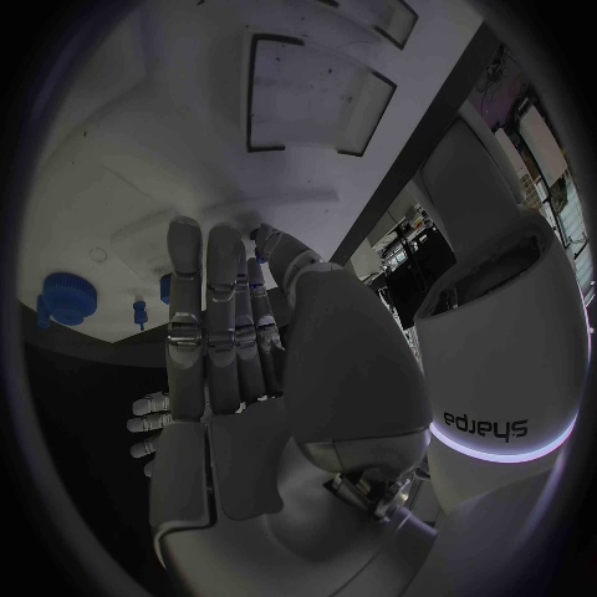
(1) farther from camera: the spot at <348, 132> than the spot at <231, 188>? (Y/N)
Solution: N
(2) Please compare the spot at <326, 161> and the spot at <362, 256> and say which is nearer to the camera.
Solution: The spot at <326, 161>
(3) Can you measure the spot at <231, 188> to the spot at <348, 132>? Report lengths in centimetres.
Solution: 7.3 centimeters
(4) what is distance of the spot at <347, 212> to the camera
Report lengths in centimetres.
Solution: 16.1 centimeters
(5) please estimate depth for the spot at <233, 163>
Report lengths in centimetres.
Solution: 7.9 centimeters
